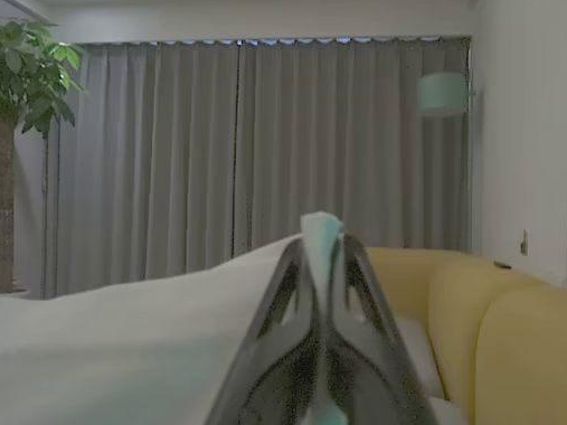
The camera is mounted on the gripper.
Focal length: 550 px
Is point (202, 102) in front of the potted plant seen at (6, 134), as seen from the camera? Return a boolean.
False

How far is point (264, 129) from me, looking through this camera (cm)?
Estimated at 380.5 cm.

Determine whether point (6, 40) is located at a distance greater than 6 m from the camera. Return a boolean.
False

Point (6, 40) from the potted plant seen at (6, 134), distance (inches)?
Estimated: 21.0 in.

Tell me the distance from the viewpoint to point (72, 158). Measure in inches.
Around 157.9 in.

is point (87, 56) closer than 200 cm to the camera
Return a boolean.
False

